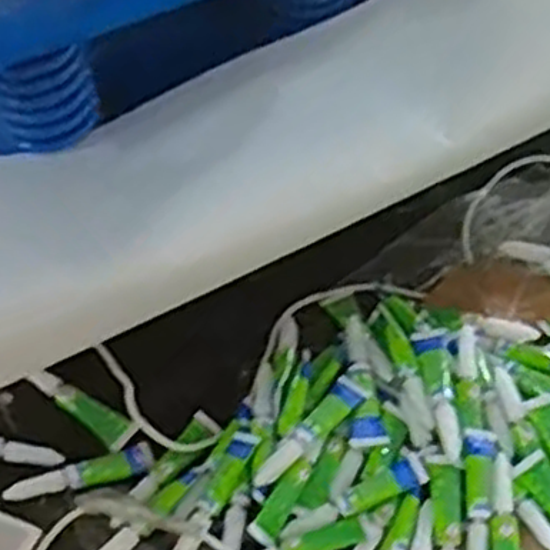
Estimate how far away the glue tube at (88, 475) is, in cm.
50.9
